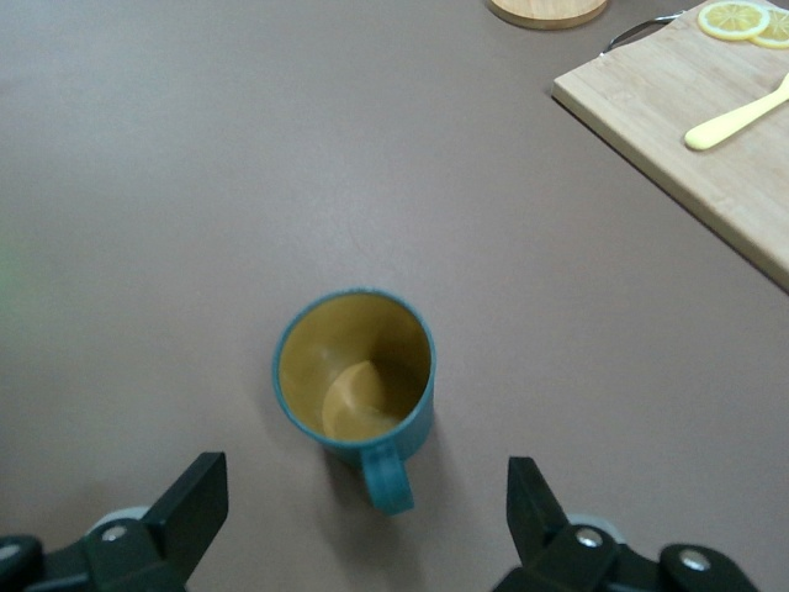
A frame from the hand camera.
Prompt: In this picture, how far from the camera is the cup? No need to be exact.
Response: 325 mm

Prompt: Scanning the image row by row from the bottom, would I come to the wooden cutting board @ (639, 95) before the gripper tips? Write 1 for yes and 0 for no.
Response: 0

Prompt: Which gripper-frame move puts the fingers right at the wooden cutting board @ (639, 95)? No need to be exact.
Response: 223 mm right, 221 mm up and 277 mm forward

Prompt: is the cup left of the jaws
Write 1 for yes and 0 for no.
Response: 1

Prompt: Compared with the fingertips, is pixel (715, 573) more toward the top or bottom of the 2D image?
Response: bottom

